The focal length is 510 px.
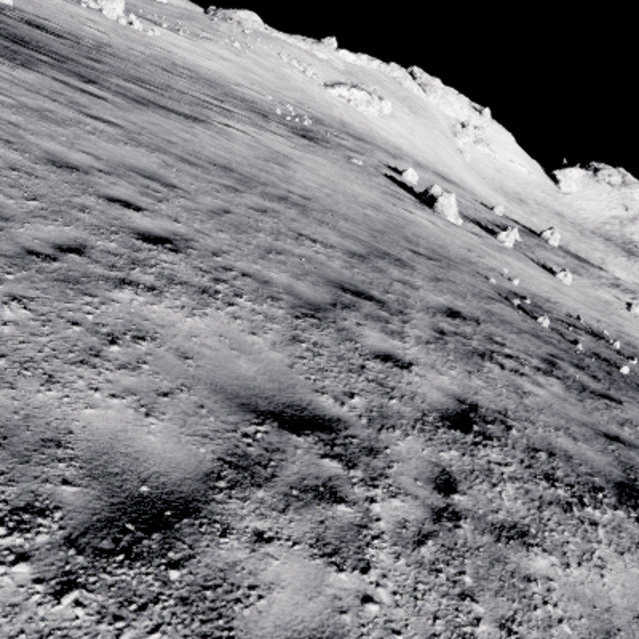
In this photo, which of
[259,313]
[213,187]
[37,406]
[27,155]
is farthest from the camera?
[213,187]

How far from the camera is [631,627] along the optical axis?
4386 millimetres

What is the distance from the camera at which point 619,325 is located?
23.1 metres

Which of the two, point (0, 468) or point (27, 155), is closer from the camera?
point (0, 468)

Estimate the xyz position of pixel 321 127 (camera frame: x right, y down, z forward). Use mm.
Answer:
(99, -14173, 36136)

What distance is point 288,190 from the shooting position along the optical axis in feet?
43.8

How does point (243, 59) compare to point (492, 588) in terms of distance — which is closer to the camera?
point (492, 588)

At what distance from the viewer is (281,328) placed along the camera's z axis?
5.73m

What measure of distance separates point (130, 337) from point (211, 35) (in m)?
54.3

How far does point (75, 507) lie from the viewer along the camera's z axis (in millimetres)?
2690

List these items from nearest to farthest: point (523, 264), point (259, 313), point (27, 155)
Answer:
1. point (259, 313)
2. point (27, 155)
3. point (523, 264)

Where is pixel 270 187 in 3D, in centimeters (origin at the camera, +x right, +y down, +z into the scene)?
(-126, -338, 1258)

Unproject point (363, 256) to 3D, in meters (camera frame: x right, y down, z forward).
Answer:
(0.86, -1.37, 10.69)

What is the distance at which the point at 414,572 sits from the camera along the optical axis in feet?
11.9

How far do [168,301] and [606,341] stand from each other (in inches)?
614

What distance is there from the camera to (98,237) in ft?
17.7

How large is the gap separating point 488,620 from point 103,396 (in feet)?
9.38

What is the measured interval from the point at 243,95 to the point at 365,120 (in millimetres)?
31375

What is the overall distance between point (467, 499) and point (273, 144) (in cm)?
1851

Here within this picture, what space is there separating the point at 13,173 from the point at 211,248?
8.64 feet

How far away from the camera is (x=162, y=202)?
24.5 feet

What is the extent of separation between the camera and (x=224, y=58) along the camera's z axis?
42685 mm

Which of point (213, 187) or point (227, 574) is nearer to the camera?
point (227, 574)
